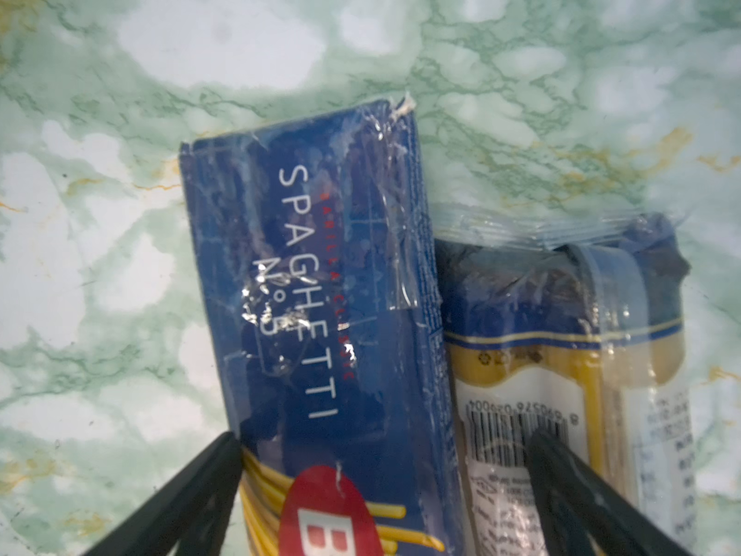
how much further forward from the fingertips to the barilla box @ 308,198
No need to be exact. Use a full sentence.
Measured along the approach axis, the fingertips are short of the barilla box @ 308,198 by 1 inch.
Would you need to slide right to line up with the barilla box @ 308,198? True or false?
false
